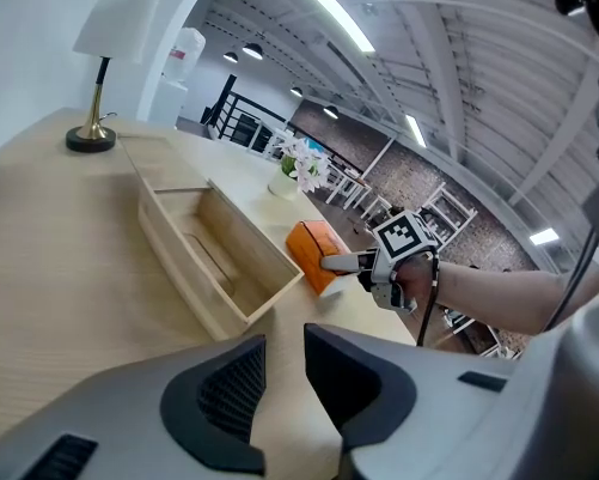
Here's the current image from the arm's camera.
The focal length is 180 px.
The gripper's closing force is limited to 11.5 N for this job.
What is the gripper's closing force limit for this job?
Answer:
The closing force limit is 11.5 N.
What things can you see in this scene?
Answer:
There is a lamp, an open wooden box, white flowers in a pot, an orange pack, a person's arm wearing a device with a marker cube, gripper jaws, a tabletop and ceiling lights.
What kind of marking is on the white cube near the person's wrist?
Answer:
A black and white square-grid marker
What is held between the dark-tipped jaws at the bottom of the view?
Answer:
Nothing
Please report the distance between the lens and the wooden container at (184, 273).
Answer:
The camera is 171mm from the wooden container at (184, 273).
